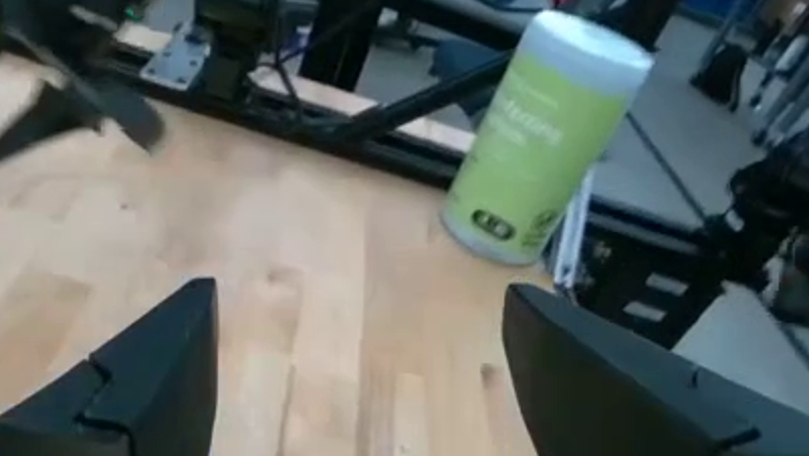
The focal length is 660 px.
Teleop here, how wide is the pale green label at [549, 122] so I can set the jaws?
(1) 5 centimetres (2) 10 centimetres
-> 2
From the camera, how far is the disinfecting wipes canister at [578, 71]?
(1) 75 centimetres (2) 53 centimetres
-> 2
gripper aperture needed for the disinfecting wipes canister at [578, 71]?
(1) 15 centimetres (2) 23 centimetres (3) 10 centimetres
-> 3
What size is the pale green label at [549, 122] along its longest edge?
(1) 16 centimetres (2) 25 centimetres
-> 1
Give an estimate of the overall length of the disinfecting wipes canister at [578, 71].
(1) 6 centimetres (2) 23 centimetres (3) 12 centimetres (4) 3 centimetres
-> 2
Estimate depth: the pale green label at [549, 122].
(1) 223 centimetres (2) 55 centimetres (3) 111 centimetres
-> 2
